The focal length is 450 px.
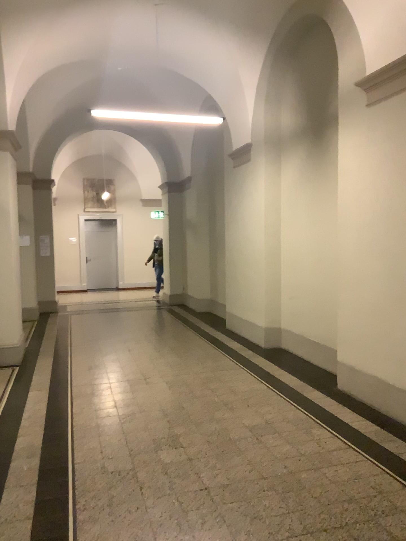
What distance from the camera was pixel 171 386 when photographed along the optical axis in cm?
480

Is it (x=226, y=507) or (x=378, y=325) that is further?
(x=378, y=325)

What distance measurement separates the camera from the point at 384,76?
3834 millimetres

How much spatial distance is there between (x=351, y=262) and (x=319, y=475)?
2108 mm

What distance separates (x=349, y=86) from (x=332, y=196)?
3.51 ft

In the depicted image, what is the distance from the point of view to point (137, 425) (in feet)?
12.6

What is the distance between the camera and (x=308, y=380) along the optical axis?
16.0 feet

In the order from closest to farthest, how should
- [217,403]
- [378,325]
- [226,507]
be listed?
[226,507] → [378,325] → [217,403]

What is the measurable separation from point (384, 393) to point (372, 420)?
27 cm

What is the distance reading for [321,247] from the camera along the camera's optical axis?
482 centimetres

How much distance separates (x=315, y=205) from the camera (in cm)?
486

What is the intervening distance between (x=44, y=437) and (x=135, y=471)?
98cm

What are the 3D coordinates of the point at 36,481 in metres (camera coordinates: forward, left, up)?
(2.97, 1.10, -1.43)

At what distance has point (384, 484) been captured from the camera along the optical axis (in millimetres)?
2902

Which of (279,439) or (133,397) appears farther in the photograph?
(133,397)

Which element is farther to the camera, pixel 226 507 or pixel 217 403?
pixel 217 403

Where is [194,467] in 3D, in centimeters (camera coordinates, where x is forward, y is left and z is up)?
(313, 5, -141)

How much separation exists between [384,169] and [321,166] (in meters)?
0.90

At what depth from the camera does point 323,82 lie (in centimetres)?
467

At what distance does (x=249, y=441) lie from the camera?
3504 mm

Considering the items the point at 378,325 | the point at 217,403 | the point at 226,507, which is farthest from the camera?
the point at 217,403

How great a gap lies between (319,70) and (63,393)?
4293 mm

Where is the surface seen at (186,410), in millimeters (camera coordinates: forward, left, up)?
(4156, 148, -1340)
